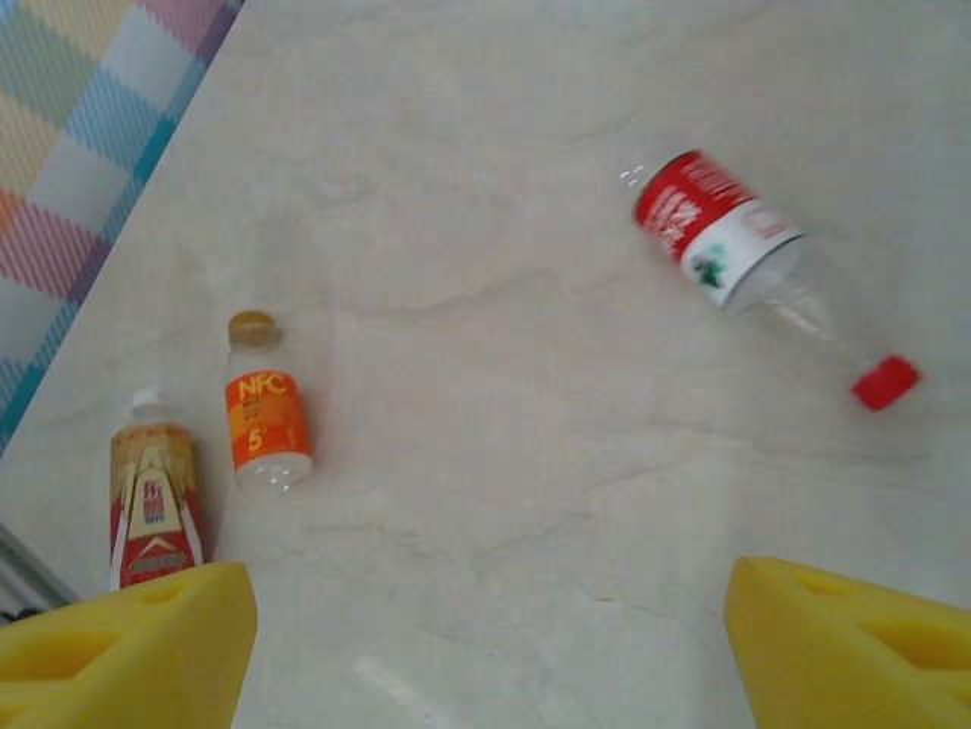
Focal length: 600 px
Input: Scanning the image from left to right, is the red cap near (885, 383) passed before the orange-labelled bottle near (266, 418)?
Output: no
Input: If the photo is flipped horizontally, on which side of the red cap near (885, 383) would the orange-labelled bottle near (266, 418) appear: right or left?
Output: right
